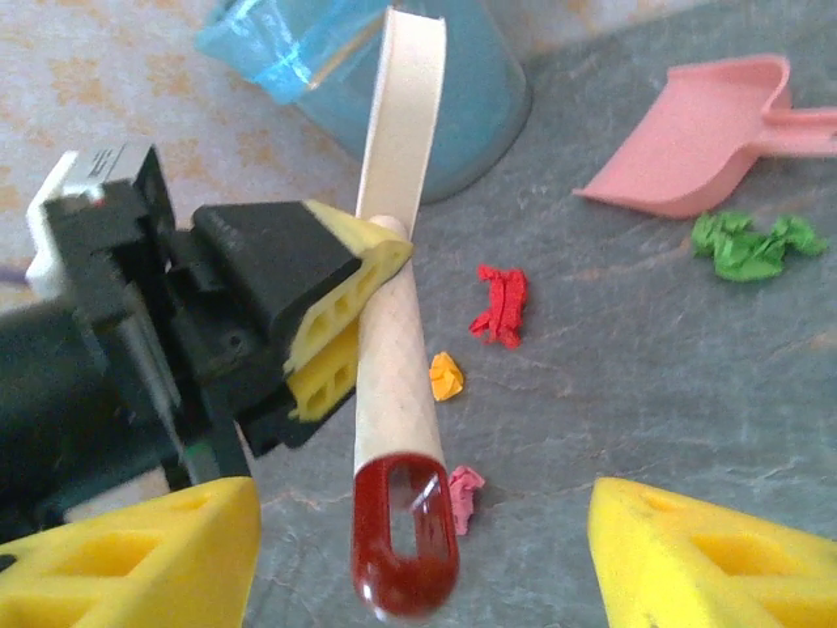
sideways offset of the pink dustpan from fingertips - 23.8 cm right.
vertical aim offset for the pink dustpan, gripper frame - 3.6 cm up.
the pink dustpan along-axis offset from fingertips - 36.4 cm.
